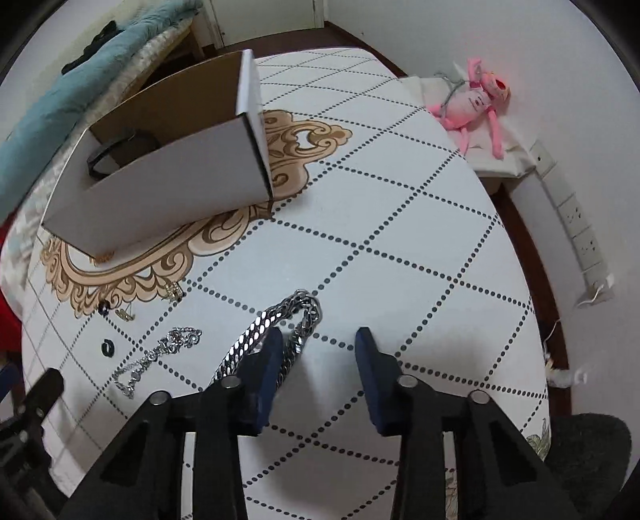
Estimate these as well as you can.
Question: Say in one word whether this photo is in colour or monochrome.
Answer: Colour

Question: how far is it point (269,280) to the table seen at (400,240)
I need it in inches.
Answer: 3.1 in

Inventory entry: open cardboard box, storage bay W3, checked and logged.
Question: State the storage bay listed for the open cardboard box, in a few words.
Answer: Storage bay W3

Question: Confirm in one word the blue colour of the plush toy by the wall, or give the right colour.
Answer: Pink

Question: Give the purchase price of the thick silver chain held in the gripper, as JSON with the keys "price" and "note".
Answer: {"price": null, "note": "The price can't be told from the photo."}

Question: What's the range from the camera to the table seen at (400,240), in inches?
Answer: 5.5 in

